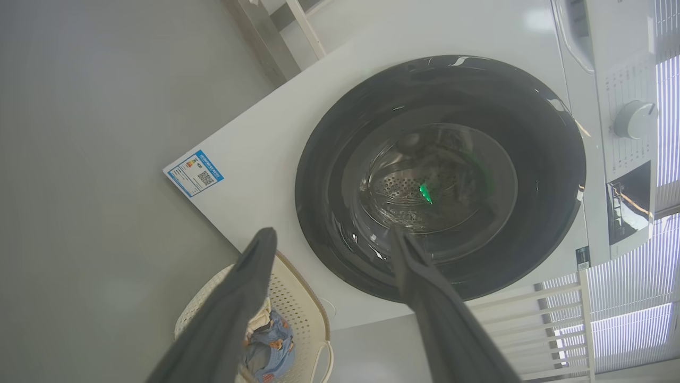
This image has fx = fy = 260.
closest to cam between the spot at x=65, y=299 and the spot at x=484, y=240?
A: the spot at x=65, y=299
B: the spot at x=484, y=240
A
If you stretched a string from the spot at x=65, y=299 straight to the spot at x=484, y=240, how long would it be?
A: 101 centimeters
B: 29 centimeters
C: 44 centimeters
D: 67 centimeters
D
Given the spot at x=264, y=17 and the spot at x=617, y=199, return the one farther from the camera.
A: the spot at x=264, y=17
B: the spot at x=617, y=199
A
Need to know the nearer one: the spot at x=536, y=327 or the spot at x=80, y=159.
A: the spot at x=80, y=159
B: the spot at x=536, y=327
A
